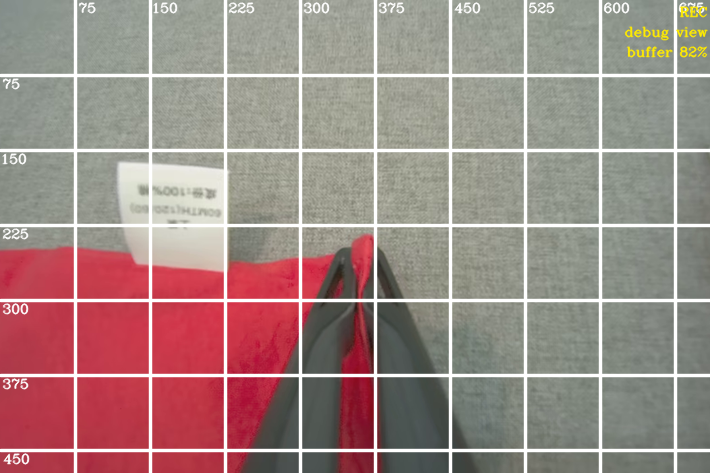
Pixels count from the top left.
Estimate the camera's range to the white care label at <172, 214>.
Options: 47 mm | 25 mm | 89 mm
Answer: 89 mm
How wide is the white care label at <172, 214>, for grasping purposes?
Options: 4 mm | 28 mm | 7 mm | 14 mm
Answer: 28 mm
